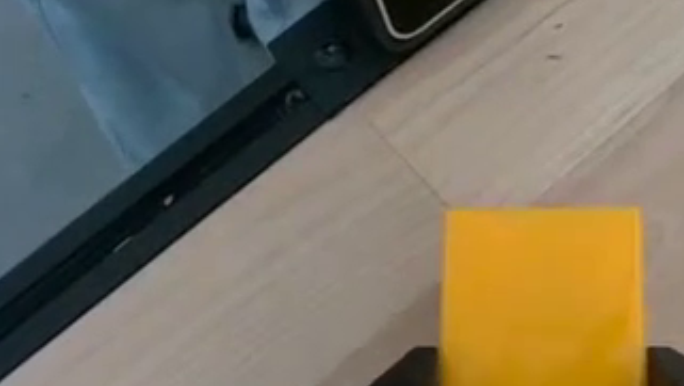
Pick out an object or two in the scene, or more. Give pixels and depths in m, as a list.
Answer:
- yellow brick (542, 327): 0.100 m

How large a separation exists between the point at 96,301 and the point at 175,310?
1.8cm

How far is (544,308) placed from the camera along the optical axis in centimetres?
10.1

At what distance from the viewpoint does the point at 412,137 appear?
0.492ft

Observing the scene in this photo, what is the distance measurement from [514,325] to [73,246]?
101 mm

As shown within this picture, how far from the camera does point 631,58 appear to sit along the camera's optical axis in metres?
0.144

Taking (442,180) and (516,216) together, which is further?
(442,180)

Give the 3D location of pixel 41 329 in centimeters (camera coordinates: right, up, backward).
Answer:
(-6.1, -2.9, -15.4)

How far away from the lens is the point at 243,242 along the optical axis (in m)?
0.150

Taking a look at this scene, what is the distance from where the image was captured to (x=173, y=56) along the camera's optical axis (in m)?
0.182

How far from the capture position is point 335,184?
0.150m

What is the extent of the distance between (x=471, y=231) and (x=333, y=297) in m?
0.043

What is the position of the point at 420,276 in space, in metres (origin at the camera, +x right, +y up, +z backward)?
(0.016, -0.017, -0.138)

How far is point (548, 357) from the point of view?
98 millimetres

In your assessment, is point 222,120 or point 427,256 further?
point 222,120

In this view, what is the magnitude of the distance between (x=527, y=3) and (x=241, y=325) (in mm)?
94

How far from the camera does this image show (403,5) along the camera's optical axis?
13.9 centimetres

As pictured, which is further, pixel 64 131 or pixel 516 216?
pixel 64 131
